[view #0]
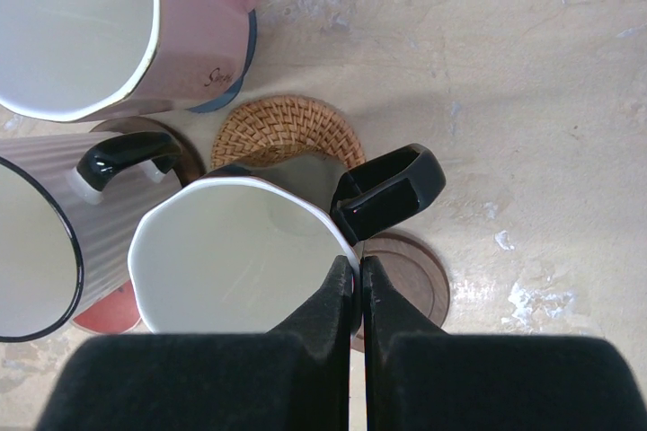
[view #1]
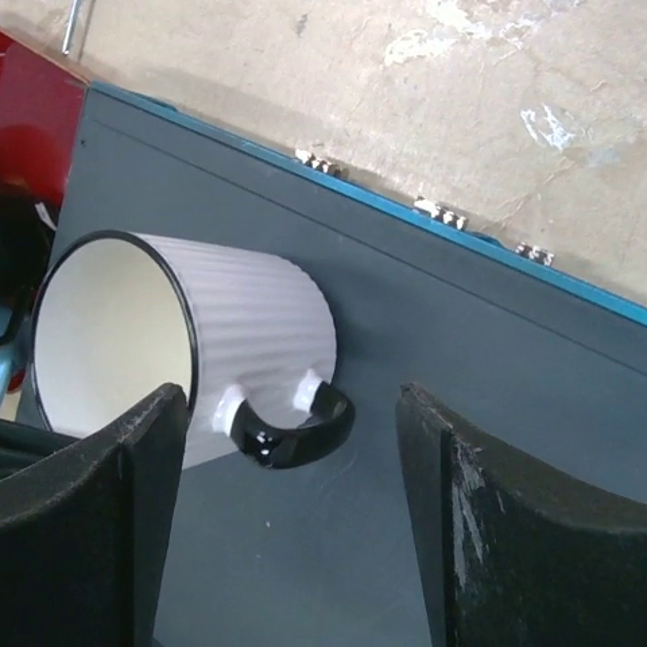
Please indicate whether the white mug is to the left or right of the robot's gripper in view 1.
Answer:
Left.
